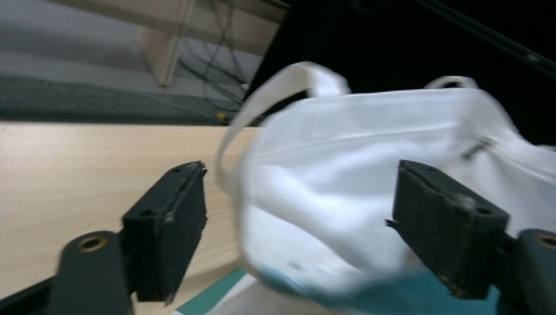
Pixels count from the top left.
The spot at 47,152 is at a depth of 31.7 cm.
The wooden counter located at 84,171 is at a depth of 32.3 cm.
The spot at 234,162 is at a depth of 46.1 cm.
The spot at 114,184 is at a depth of 32.9 cm.
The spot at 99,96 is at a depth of 140.2 cm.
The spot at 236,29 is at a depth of 163.5 cm.
